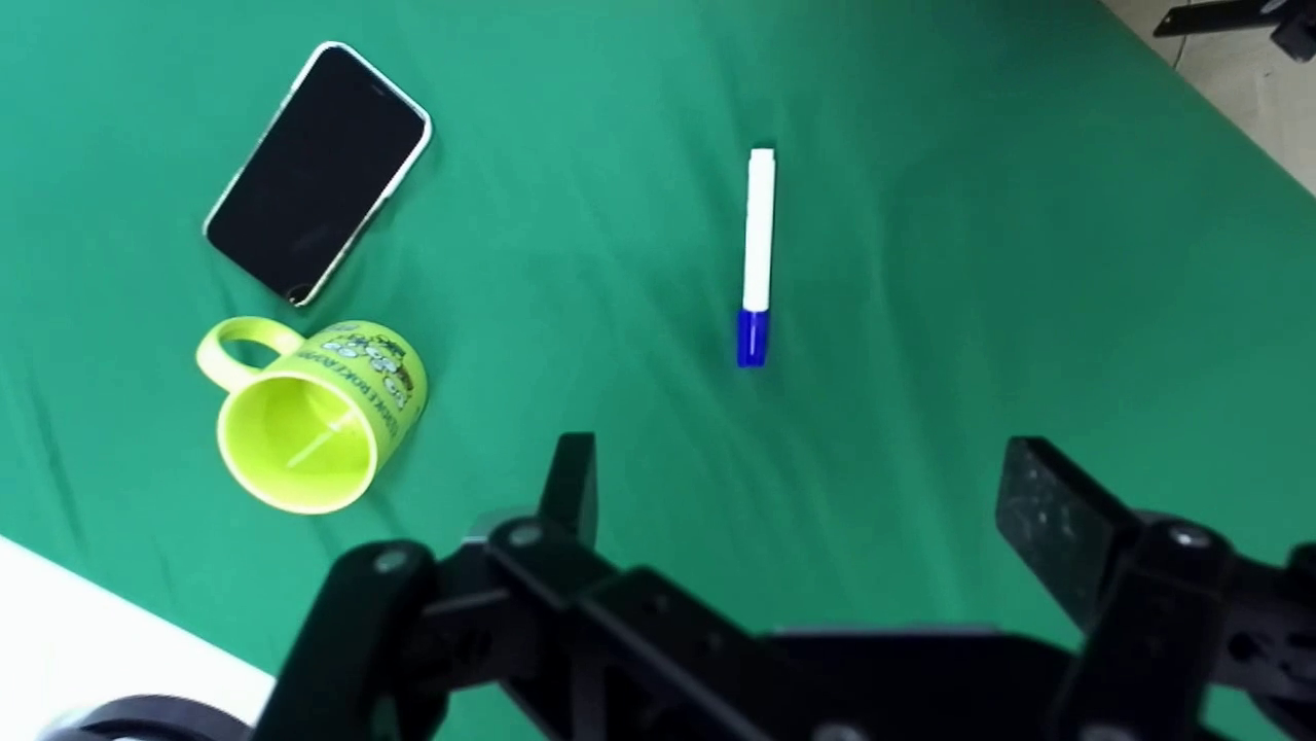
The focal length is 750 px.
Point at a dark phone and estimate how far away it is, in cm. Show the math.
Position in the image: (320, 175)
Edge pixels: (242, 268), (385, 81)
Apparent size = √((385 − 242)² + (268 − 81)²) = 235 px
True size ≈ 14.7 cm
Depth = focal length × true size / apparent size = 750 × 14.7 / 235 = 46.9 cm
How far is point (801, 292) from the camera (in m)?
0.47
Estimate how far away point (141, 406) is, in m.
0.51
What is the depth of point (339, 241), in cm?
45.9
